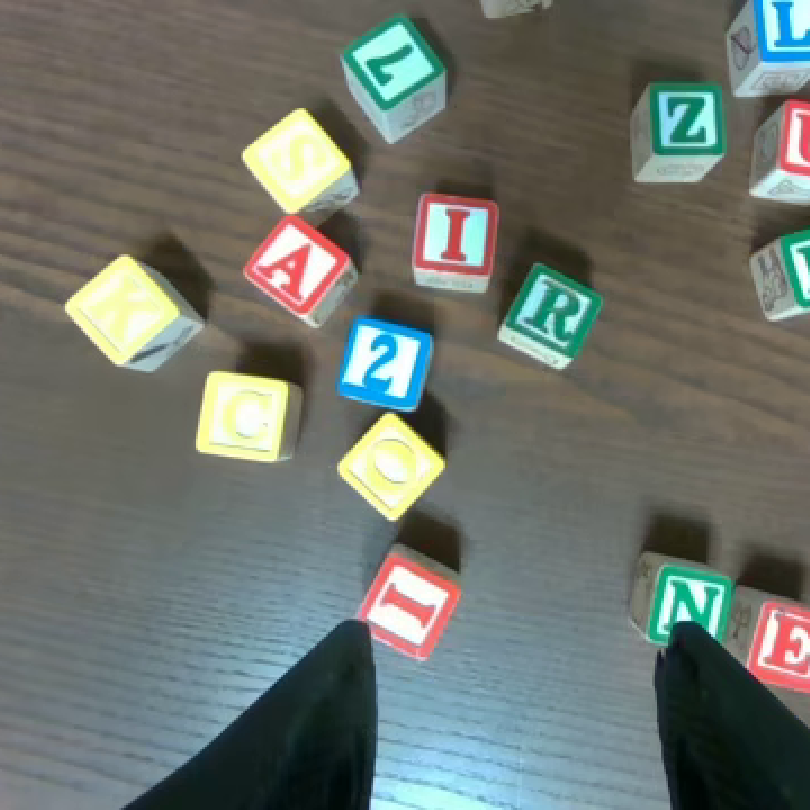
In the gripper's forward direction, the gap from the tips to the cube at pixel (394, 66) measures 0.234 m.
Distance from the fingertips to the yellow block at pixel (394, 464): 0.180 m.
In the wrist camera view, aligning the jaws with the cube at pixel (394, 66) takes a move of 0.044 m left and 0.066 m up.
